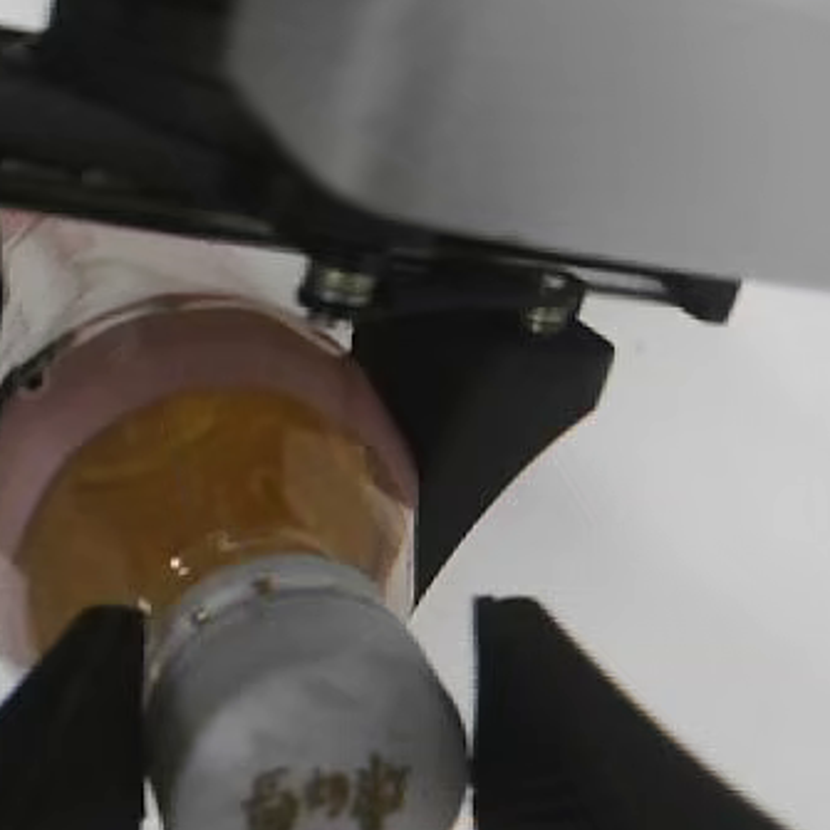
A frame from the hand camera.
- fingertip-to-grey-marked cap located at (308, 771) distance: 1.9 centimetres.
